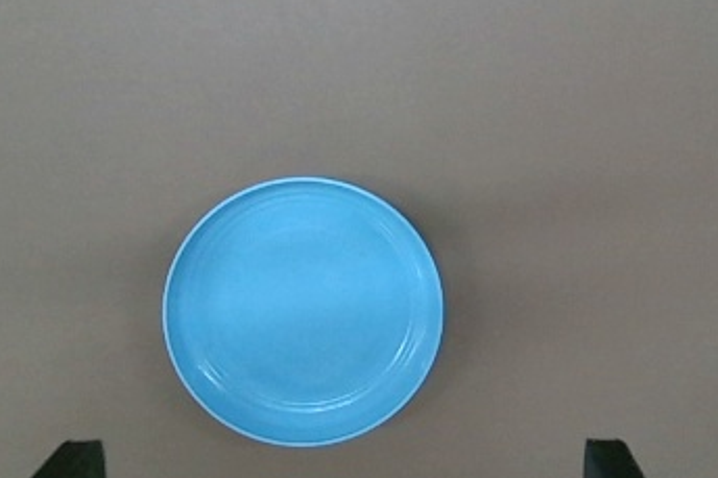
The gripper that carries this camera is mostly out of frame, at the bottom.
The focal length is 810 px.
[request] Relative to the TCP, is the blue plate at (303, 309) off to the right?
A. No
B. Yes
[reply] A.
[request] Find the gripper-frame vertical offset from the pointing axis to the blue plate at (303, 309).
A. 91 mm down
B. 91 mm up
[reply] A.
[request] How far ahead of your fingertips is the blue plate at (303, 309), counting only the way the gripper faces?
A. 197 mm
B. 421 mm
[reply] B.
